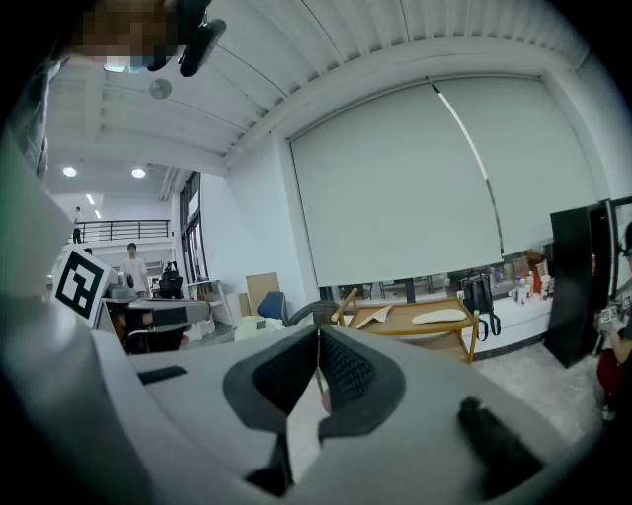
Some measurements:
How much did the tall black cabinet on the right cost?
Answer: Can't tell from the photo.
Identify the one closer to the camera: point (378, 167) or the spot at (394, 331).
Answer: The spot at (394, 331)
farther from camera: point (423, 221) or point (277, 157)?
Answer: Point (277, 157)
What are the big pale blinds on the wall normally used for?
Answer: They are normally used to block or soften light coming through a window.
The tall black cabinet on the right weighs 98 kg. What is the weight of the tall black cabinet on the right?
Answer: The tall black cabinet weighs 98 kg.
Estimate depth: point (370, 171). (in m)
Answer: Approx. 1.23 metres
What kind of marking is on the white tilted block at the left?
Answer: A black-and-white square marker pattern.
